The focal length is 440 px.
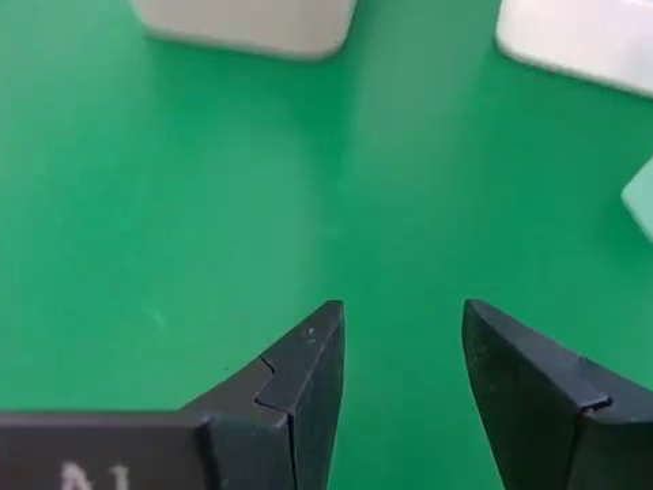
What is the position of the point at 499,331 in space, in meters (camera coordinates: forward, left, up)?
(0.083, -0.034, -0.017)

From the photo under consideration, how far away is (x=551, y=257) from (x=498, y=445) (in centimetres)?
13.1

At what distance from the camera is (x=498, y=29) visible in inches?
9.86

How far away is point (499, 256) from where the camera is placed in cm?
19.1

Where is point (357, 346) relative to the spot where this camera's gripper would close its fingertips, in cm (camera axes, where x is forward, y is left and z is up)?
(6.4, 0.7, -2.0)

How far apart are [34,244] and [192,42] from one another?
14.0 cm

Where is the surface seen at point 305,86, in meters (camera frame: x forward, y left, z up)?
(0.247, 0.011, 0.088)

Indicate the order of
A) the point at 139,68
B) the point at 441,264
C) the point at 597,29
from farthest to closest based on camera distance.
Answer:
the point at 139,68, the point at 597,29, the point at 441,264

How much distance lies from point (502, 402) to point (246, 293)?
4.89 inches

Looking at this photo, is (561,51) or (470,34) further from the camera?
(470,34)

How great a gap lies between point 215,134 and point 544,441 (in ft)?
0.679

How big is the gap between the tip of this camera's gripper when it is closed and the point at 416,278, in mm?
81

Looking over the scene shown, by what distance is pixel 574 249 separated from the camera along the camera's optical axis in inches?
7.54

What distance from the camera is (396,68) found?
0.255 m

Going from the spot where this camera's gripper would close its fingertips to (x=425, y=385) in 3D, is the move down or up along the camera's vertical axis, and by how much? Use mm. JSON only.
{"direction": "down", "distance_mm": 33}

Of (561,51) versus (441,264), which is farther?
(561,51)

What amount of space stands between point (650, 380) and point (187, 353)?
7.13 inches

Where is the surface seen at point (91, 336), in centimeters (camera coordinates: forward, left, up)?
(17.7, 9.0, -3.6)

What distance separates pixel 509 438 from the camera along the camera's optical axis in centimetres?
7.7

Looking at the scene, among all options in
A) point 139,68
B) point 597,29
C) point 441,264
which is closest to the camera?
point 441,264

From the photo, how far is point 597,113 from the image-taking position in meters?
0.235

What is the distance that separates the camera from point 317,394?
0.072 metres

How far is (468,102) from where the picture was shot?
240 mm

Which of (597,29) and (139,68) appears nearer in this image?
(597,29)

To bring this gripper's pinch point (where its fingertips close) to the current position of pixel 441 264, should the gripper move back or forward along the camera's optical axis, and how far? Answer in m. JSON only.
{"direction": "forward", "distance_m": 0.081}

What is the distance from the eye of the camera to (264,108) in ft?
0.784

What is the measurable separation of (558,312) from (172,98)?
0.219m
